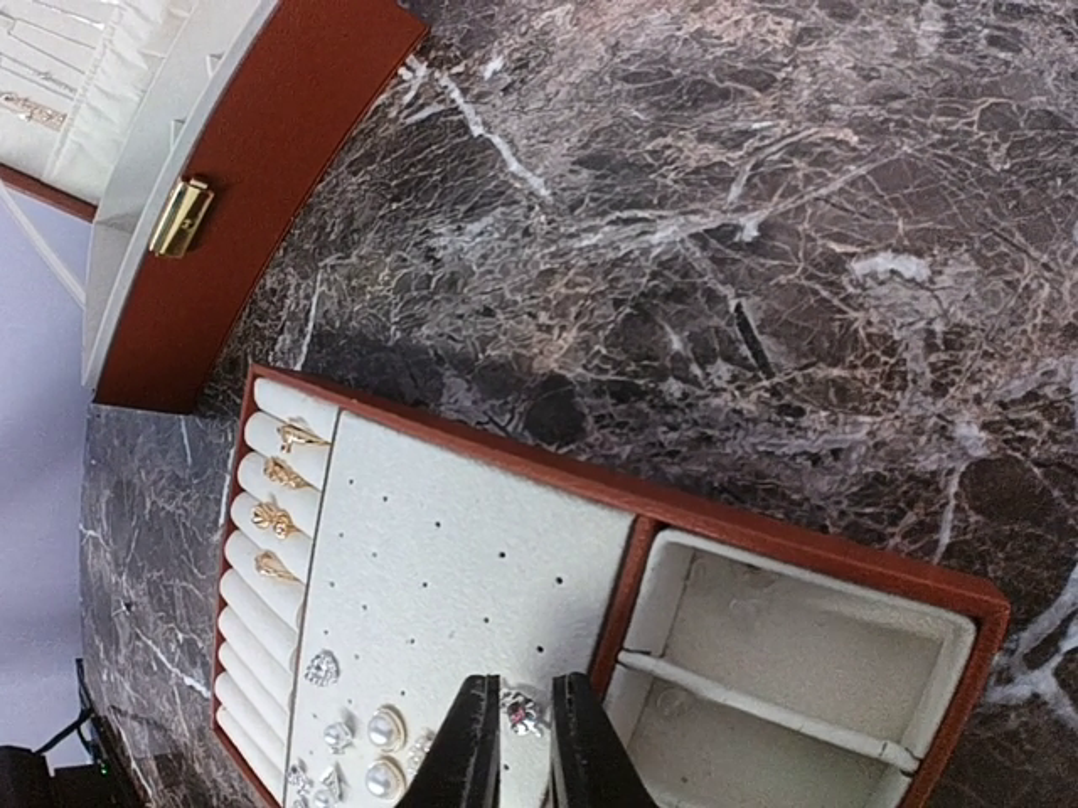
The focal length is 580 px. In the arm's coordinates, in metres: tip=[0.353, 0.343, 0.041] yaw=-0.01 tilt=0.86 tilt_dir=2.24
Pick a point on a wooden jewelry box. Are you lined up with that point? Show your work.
Wooden jewelry box: at (780, 665)
Going straight down, the gripper lands at: (525, 697)
Gap right in the image ≈ 0.041 m
Gap up in the image ≈ 0.005 m
Image right, in the arm's axes = (cos(yaw), sin(yaw)) = (cos(-0.01), sin(-0.01)) = (1.000, -0.010)
Image up, in the arm's axes = (-sin(yaw), cos(yaw)) = (0.010, 1.000)
Move = gap right * image right + gap up * image up = 0.041 * (1.000, -0.010) + 0.005 * (0.010, 1.000) = (0.041, 0.005) m
New position = tip + move = (0.353, 0.343) + (0.041, 0.005) = (0.394, 0.348) m
Distance to move = sqrt(0.041^2 + 0.005^2) = 0.041 m
Lined up (within 0.02 m)? 0.041 >= 0.02, so no
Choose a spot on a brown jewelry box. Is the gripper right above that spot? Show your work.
Brown jewelry box: at (832, 556)
Going straight down, the gripper lands at: (525, 697)
Gap right in the image ≈ 0.051 m
Gap up in the image ≈ 0.026 m
Image right, in the arm's axes = (cos(yaw), sin(yaw)) = (cos(-0.01), sin(-0.01)) = (1.000, -0.010)
Image up, in the arm's axes = (-sin(yaw), cos(yaw)) = (0.010, 1.000)
Move = gap right * image right + gap up * image up = 0.051 * (1.000, -0.010) + 0.026 * (0.010, 1.000) = (0.051, 0.025) m
New position = tip + move = (0.353, 0.343) + (0.051, 0.025) = (0.404, 0.368) m
Distance to move = sqrt(0.051^2 + 0.025^2) = 0.057 m
Lined up (within 0.02 m)? 0.057 >= 0.02, so no
